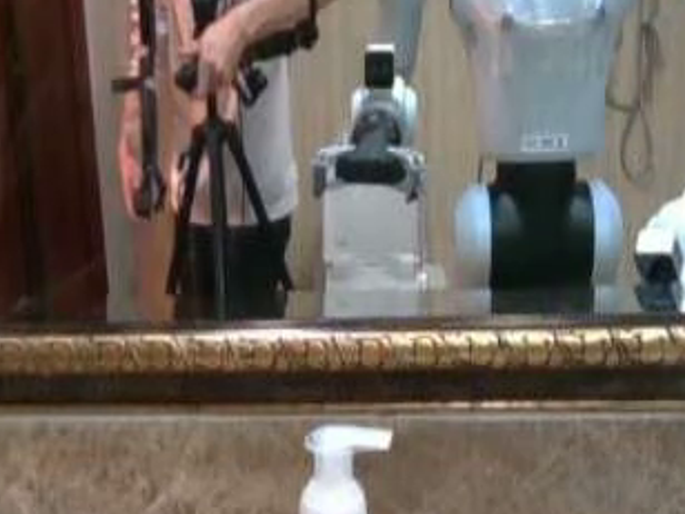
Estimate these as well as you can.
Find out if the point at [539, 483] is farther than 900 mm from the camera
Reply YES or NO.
NO
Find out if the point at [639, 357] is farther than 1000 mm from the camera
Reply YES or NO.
NO
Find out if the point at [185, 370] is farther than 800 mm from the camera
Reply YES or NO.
NO
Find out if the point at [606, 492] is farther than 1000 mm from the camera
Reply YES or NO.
NO
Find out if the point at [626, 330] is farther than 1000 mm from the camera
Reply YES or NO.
NO
